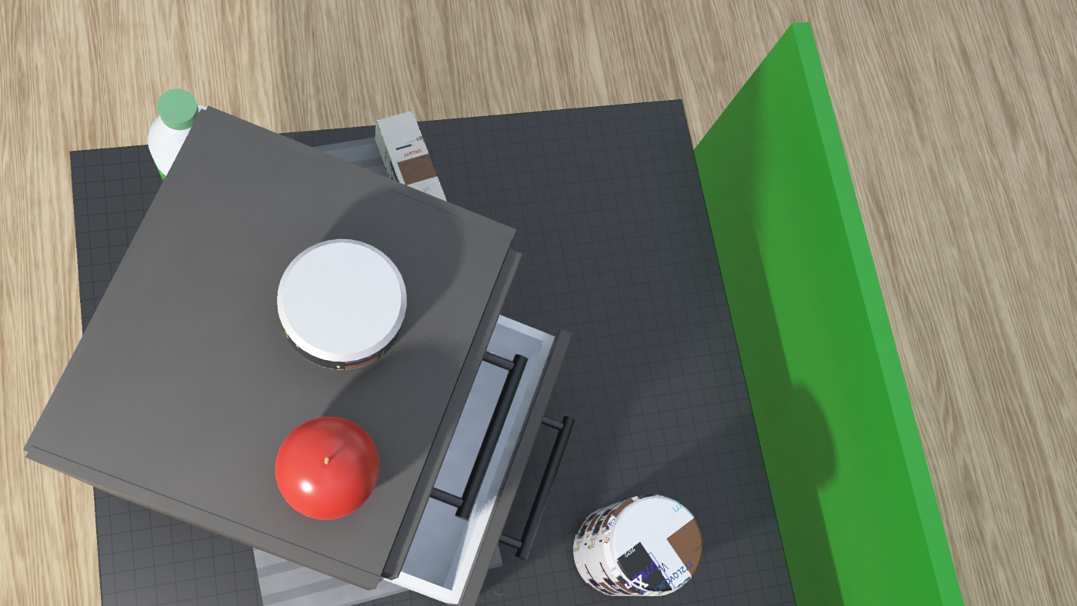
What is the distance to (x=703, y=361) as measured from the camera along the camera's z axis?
1.056 m

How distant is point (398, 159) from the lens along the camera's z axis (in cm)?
100.9

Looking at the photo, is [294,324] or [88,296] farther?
[88,296]

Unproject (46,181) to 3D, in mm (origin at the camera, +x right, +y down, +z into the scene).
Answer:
(-760, -188, 1594)

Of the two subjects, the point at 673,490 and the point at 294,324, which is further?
the point at 673,490

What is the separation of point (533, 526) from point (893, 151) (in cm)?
126.1

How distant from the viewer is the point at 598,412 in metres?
1.023

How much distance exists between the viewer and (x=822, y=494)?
109.0 centimetres

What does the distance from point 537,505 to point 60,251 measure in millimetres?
1014

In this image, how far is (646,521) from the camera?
2.793ft

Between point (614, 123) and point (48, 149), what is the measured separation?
0.981m

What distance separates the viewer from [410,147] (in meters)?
1.014

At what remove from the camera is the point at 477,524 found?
2.831 ft

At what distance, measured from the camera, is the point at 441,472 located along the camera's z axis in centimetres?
96.9

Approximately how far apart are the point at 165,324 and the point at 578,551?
0.444 meters

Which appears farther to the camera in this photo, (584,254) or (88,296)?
(584,254)

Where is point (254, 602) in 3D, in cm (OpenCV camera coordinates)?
(-25.3, 26.7, 92.0)
